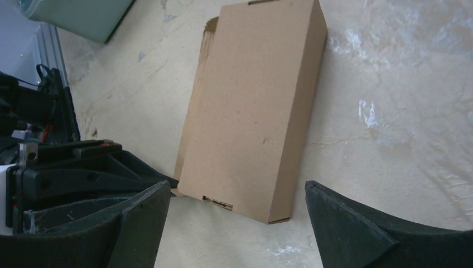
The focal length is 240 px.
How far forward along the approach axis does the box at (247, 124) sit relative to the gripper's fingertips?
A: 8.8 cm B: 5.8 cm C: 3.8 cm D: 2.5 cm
B
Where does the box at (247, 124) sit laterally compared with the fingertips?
0.7 cm to the right
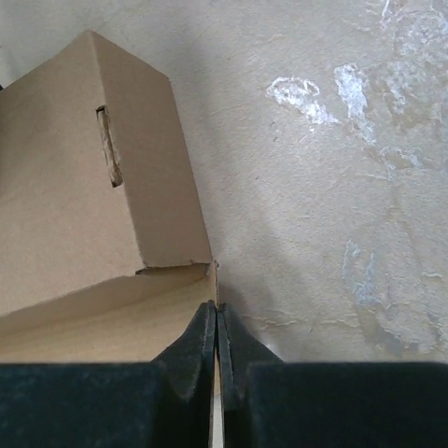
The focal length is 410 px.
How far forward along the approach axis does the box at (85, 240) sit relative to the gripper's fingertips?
1.3 cm
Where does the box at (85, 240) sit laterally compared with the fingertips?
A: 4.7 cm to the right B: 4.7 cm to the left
B
